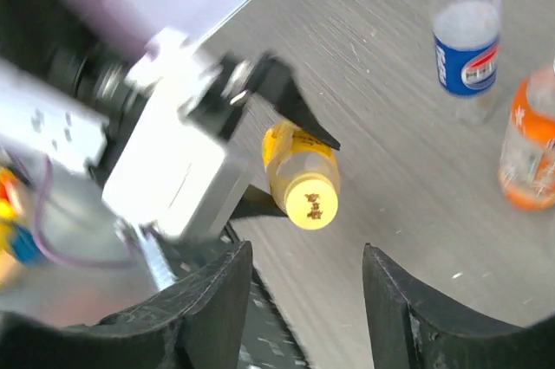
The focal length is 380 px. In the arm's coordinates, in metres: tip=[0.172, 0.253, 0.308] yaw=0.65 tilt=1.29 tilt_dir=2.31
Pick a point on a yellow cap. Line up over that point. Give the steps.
Yellow cap: pixel (311, 198)
Going straight down, the gripper lands at: (386, 323)
Error right in the image ≈ -0.010 m
Error up in the image ≈ 0.041 m
Image right, in the arm's axes = (cos(yaw), sin(yaw)) = (cos(0.65), sin(0.65)) = (0.796, 0.605)
Image up, in the arm's axes = (-sin(yaw), cos(yaw)) = (-0.605, 0.796)
Move = error right × image right + error up × image up = -0.010 × (0.796, 0.605) + 0.041 × (-0.605, 0.796) = (-0.033, 0.027) m
Goal = tip + move = (0.172, 0.253) + (-0.033, 0.027) = (0.139, 0.280) m
Length of the move = √((-0.033)² + 0.027²) = 0.043 m
Already lined up (within 0.02 m)? 0.043 ≥ 0.02, so no
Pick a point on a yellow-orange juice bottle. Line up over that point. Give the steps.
Yellow-orange juice bottle: pixel (298, 159)
Going straight down, the gripper lands at: (386, 323)
Error right in the image ≈ -0.024 m
Error up in the image ≈ 0.079 m
Image right, in the arm's axes = (cos(yaw), sin(yaw)) = (cos(0.65), sin(0.65)) = (0.796, 0.605)
Image up, in the arm's axes = (-sin(yaw), cos(yaw)) = (-0.605, 0.796)
Move = error right × image right + error up × image up = -0.024 × (0.796, 0.605) + 0.079 × (-0.605, 0.796) = (-0.067, 0.048) m
Goal = tip + move = (0.172, 0.253) + (-0.067, 0.048) = (0.105, 0.301) m
Length of the move = √((-0.067)² + 0.048²) = 0.082 m
Already lined up (within 0.02 m)? 0.082 ≥ 0.02, so no
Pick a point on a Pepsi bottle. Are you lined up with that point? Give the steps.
Pepsi bottle: pixel (465, 19)
Going straight down, the gripper lands at: (386, 323)
Error right in the image ≈ 0.101 m
Error up in the image ≈ 0.222 m
Image right, in the arm's axes = (cos(yaw), sin(yaw)) = (cos(0.65), sin(0.65)) = (0.796, 0.605)
Image up, in the arm's axes = (-sin(yaw), cos(yaw)) = (-0.605, 0.796)
Move = error right × image right + error up × image up = 0.101 × (0.796, 0.605) + 0.222 × (-0.605, 0.796) = (-0.054, 0.238) m
Goal = tip + move = (0.172, 0.253) + (-0.054, 0.238) = (0.118, 0.491) m
Length of the move = √((-0.054)² + 0.238²) = 0.244 m
Lined up (within 0.02 m)? 0.244 ≥ 0.02, so no
